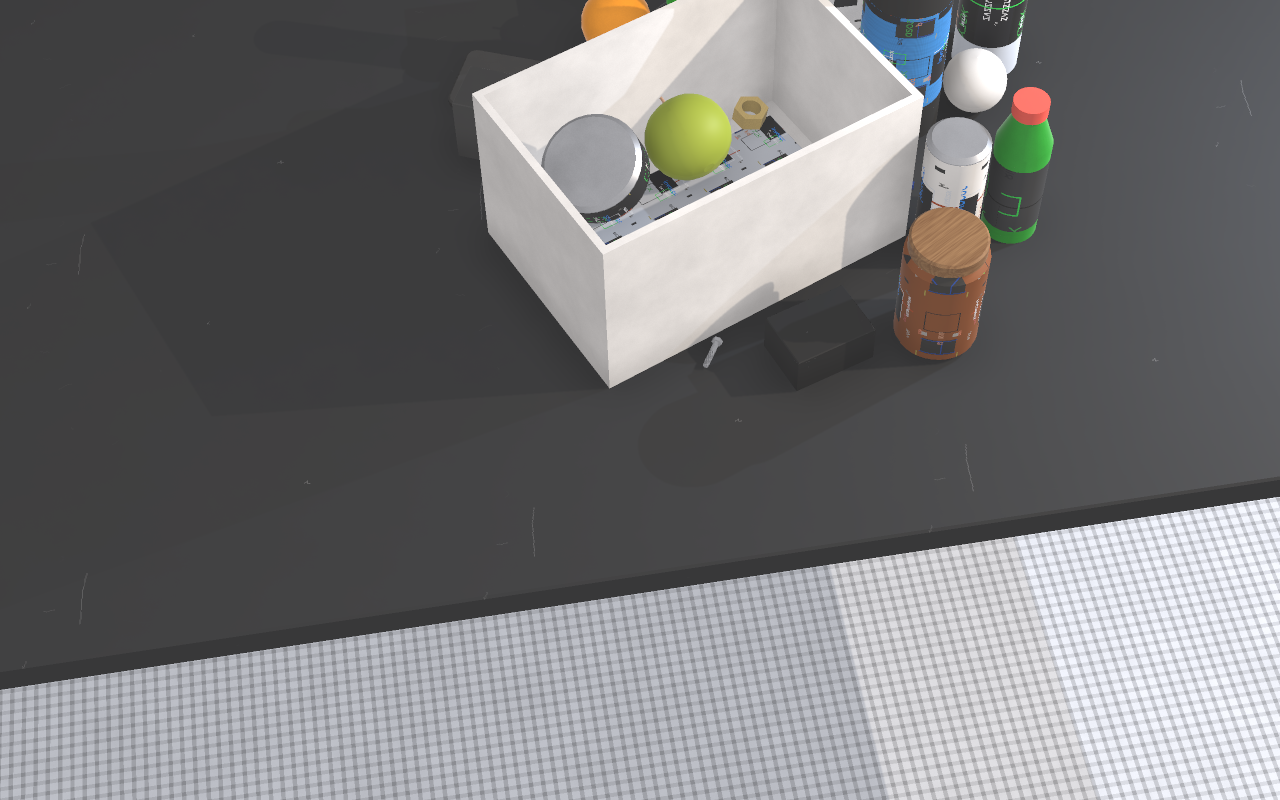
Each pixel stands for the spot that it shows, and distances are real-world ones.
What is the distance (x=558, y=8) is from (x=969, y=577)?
829 mm

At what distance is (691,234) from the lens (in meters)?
1.592

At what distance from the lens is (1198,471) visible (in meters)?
1.626

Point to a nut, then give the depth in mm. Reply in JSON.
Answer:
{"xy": [752, 106], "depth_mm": 1750}

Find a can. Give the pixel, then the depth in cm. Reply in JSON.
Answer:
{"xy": [598, 166], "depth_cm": 166.0}

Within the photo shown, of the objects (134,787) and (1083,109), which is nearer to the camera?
(1083,109)

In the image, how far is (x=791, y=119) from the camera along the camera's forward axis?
1850 mm

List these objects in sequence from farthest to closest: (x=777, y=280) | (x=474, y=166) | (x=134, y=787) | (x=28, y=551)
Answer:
(x=134, y=787) → (x=474, y=166) → (x=777, y=280) → (x=28, y=551)

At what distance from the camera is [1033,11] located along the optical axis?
6.340ft

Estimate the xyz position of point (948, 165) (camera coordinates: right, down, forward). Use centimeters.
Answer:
(24.7, -18.8, 164.9)

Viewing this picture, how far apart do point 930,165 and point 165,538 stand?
67.7cm

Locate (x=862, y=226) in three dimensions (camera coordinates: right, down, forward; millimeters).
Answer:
(186, -145, 1724)

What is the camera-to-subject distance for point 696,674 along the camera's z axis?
89.51 inches

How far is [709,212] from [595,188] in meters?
0.117

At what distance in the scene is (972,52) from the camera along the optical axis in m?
1.824

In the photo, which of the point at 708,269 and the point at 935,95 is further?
the point at 935,95

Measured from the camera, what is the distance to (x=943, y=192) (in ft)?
5.497

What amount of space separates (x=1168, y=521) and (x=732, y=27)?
937 millimetres

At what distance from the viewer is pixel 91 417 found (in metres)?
1.675
